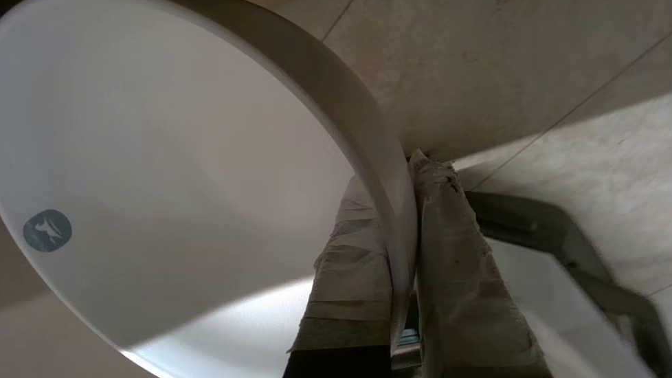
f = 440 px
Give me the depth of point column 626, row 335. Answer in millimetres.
495
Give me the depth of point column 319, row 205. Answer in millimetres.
178
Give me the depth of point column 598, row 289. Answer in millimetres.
487
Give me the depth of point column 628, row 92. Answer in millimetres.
573
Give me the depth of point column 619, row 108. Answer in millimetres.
586
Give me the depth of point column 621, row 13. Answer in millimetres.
537
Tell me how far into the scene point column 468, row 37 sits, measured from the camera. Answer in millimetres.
613
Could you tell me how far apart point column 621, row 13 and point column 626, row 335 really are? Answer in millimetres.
394
